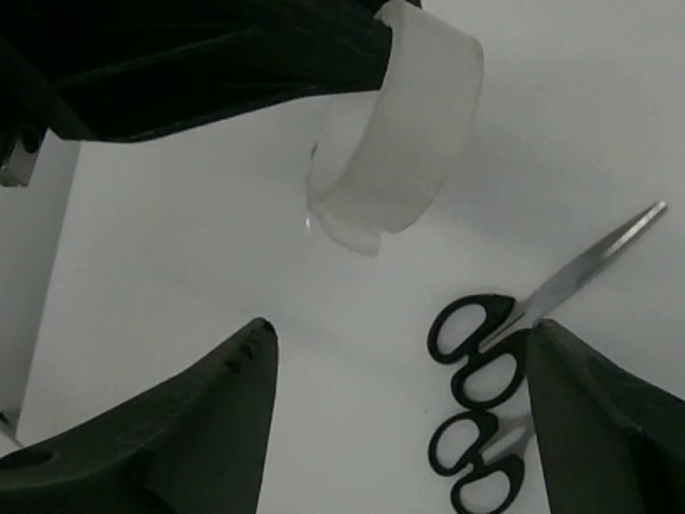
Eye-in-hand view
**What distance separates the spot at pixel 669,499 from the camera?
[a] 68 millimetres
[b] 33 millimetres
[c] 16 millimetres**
[a] 68 millimetres

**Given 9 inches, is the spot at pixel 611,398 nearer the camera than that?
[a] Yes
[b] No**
[a] Yes

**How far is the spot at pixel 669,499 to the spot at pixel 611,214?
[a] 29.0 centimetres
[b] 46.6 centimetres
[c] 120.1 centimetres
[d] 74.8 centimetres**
[a] 29.0 centimetres

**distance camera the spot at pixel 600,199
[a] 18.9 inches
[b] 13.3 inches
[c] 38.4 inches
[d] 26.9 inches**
[b] 13.3 inches

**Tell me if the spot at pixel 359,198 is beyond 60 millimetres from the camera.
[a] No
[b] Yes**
[b] Yes

